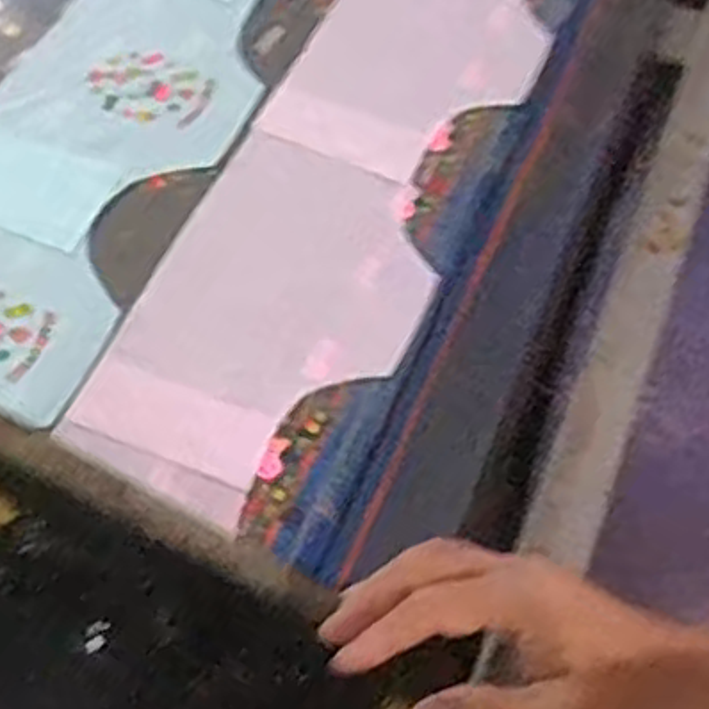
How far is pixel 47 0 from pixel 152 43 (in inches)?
3.92

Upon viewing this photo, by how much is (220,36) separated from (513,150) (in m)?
0.242

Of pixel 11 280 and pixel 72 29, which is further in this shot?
pixel 72 29

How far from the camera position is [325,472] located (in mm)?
598

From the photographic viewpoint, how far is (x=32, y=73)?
0.781 metres

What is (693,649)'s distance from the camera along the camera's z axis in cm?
42.6

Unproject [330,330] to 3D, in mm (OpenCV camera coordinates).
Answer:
(-16, -13, 655)

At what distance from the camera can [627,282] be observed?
732 mm

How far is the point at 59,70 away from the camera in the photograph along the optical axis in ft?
2.580

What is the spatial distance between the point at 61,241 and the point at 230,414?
0.582ft

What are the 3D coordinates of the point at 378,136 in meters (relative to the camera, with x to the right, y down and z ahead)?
(0.017, -0.162, 0.803)

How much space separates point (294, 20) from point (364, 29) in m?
0.063

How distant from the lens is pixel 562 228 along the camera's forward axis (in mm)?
758

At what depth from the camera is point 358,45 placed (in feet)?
2.721

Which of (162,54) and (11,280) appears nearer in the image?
(11,280)

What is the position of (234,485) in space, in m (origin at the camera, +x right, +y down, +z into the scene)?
(-0.070, 0.077, 0.580)

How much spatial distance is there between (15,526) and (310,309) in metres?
0.242

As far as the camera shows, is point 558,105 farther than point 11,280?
Yes

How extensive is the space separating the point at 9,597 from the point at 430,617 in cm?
21.9

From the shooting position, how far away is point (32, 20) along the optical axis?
2.667 feet

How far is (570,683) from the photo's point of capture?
15.73 inches
